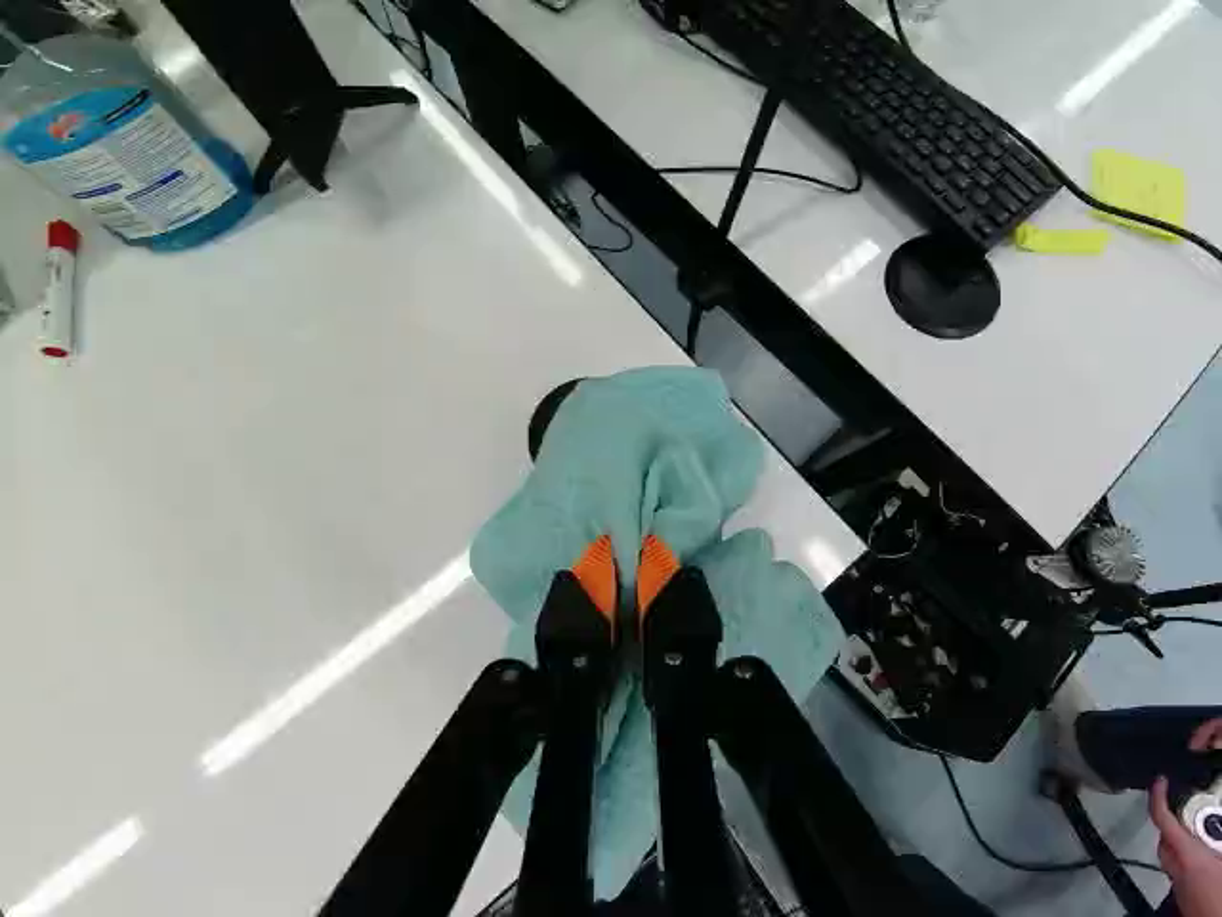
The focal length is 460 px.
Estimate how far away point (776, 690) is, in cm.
11.7
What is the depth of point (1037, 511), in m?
0.320
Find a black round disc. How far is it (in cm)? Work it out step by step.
Pixel: (944, 291)
Endpoints: (886, 269), (998, 306)
Size in pixels = √((998 - 886)² + (306 - 269)²) = 118 px
Physical size ≈ 9.1 cm
Depth = focal length × physical size / size in pixels = 460 × 9.1 / 118 = 35.5 cm
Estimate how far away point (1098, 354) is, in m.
0.345
